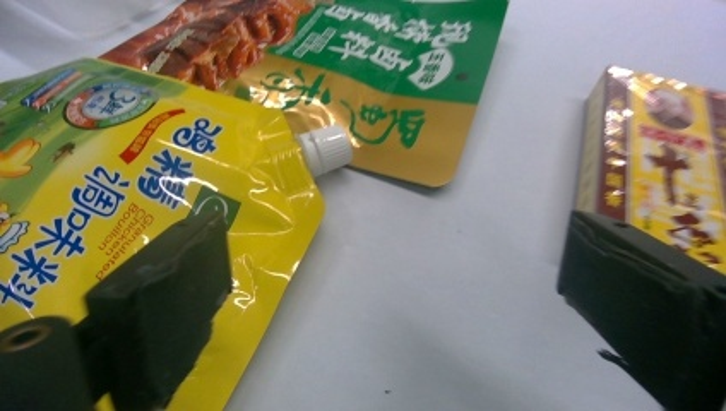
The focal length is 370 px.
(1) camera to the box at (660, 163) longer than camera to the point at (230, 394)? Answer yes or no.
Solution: yes
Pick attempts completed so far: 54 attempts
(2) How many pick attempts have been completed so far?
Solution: 54 attempts
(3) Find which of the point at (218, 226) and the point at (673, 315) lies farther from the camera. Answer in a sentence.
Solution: That's the point at (218, 226).
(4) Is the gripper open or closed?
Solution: It is open.
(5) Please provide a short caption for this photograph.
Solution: Packaged goods with Chinese lettering lie on a white surface in front of a dark gripper.
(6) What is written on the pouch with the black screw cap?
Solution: The screw cap is white, not black.
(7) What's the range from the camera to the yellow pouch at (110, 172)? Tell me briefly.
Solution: Close to 15.8 cm.
